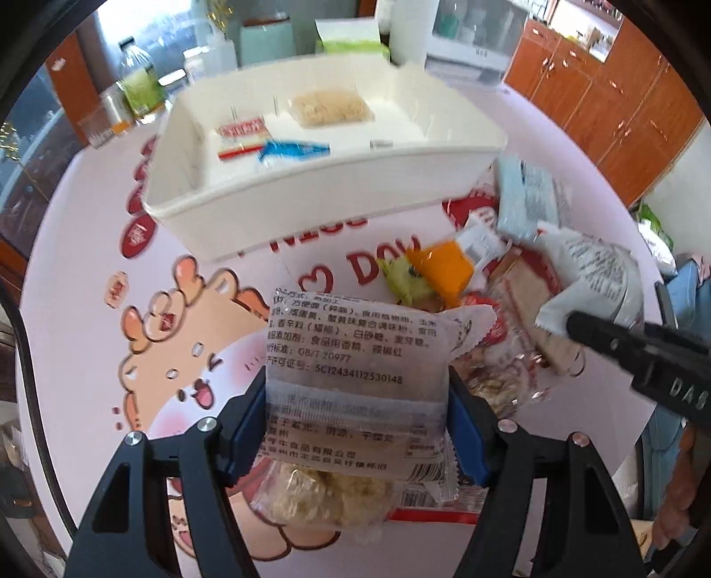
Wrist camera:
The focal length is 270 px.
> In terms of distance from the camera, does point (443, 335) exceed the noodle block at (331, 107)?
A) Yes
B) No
B
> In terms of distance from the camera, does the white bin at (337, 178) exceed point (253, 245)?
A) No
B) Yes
A
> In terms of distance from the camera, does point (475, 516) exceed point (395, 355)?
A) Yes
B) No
A
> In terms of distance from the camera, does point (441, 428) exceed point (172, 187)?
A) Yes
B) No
B
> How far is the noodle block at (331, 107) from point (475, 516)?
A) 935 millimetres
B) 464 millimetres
B
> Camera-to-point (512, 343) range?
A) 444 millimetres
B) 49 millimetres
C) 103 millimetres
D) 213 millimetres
D
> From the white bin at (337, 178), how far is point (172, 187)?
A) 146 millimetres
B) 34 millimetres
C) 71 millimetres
A
